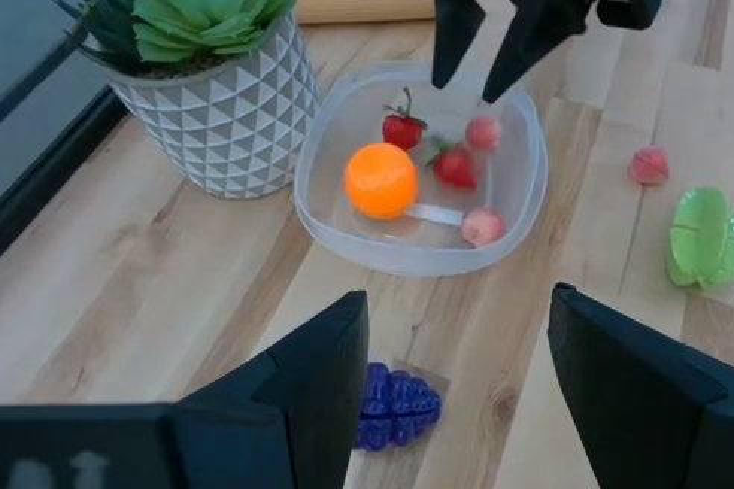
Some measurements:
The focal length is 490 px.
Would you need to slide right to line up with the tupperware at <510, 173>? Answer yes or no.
yes

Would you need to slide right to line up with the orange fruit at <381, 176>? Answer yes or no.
no

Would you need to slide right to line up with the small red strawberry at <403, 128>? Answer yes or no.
no

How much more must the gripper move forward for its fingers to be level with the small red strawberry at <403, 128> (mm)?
280 mm

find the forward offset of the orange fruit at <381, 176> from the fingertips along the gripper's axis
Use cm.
22.8 cm

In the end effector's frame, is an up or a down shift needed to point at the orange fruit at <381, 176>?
down

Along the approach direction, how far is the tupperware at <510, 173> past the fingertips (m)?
0.276 m

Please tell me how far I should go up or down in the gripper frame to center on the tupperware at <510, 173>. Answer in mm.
down: 36 mm

